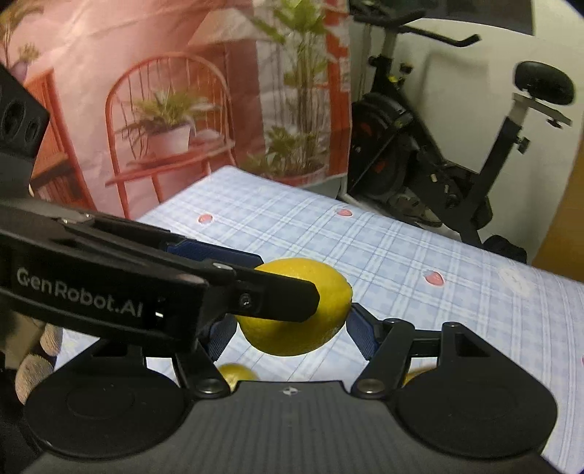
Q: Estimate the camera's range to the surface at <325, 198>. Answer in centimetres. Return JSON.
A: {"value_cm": 44.7}
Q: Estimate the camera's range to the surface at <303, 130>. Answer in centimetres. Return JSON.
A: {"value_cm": 95.0}
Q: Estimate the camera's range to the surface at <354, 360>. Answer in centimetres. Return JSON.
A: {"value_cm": 21.7}
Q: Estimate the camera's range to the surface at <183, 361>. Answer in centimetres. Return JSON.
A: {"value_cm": 6.5}
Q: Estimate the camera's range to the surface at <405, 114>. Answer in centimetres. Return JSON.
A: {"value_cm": 88.5}
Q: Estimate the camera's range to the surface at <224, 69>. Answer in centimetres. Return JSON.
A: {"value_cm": 69.6}
